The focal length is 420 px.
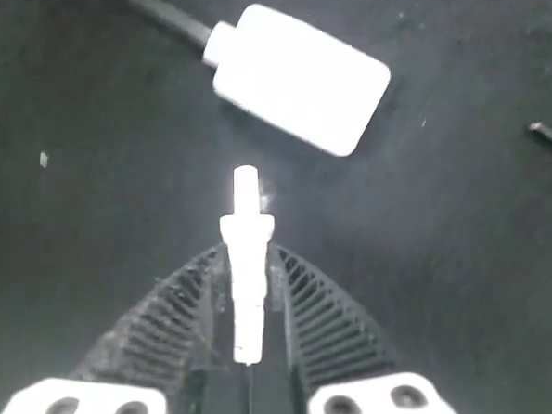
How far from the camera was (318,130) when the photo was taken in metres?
0.131

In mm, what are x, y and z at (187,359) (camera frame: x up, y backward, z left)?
(-31, -85, 18)

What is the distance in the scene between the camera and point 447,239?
0.160 meters

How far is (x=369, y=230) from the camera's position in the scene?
15.7 cm

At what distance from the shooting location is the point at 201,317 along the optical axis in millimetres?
97

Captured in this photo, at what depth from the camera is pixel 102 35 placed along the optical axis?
0.462 ft

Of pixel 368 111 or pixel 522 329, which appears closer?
pixel 368 111

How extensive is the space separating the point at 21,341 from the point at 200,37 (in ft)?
0.420

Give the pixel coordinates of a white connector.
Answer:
(246, 209)

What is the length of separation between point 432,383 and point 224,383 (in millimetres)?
82

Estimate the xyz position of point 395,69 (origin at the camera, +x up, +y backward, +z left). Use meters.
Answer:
(0.048, -0.148, -0.042)

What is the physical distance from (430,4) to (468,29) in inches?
0.65

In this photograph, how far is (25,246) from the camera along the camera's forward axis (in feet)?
0.494

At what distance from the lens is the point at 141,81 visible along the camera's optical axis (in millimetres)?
144

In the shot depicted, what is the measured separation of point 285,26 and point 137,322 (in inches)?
3.61

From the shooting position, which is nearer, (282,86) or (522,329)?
(282,86)

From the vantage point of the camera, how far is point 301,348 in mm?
89
